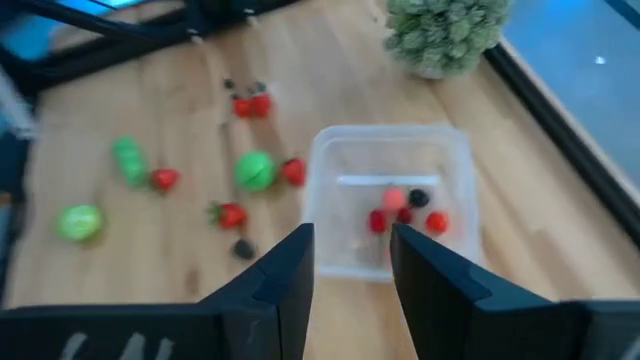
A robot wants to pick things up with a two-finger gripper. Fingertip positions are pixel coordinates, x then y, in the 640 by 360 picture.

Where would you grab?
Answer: [[119, 171], [150, 155]]

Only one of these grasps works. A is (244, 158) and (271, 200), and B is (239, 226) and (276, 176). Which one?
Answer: A

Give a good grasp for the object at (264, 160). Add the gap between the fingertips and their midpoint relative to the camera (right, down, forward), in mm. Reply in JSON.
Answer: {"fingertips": [[240, 201], [277, 154]], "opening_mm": 78, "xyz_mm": [-84, -6, 418]}

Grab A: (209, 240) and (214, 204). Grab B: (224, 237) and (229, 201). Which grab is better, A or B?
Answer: B

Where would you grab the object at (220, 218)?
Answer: [[227, 237], [232, 201]]

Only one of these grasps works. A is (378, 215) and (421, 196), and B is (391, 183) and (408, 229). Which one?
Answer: B

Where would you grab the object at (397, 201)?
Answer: [[394, 184], [405, 228]]

